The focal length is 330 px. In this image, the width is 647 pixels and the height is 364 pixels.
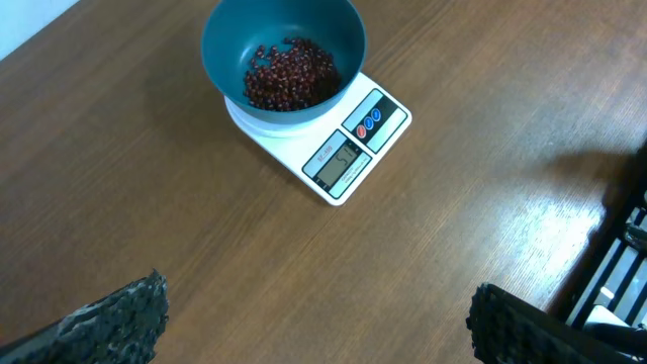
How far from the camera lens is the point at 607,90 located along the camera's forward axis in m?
0.439

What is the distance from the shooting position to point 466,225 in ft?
1.276

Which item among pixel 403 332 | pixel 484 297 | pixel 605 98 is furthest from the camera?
pixel 605 98

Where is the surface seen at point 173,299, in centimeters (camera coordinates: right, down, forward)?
(-16.9, 13.0, 36.5)

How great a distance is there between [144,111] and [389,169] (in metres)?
0.326

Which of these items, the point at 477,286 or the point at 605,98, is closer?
the point at 477,286

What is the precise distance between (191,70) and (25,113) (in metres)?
0.220

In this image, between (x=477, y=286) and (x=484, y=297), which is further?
(x=477, y=286)

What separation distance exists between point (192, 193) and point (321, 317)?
0.691 ft

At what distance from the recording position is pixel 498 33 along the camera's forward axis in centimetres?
46.1

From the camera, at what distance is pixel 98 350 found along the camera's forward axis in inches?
2.72

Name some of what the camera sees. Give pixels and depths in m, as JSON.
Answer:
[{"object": "bowl", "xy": [283, 51], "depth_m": 0.402}]

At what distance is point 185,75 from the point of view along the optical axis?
44.1cm

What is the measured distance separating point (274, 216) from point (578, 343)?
0.346m

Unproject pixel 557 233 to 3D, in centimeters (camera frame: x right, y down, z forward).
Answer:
(27.8, 6.0, 38.8)

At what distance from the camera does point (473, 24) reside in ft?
1.524

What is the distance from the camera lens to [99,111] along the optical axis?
42.6cm

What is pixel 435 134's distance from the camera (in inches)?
16.51
